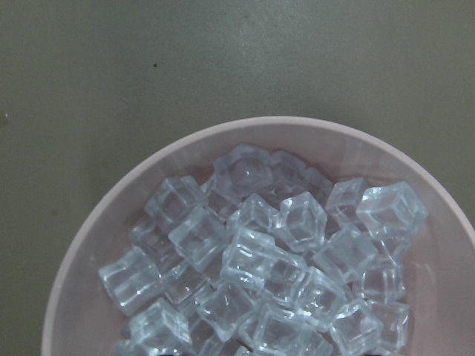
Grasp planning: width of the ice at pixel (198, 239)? 2.8 centimetres
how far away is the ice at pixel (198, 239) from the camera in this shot 18.4 centimetres
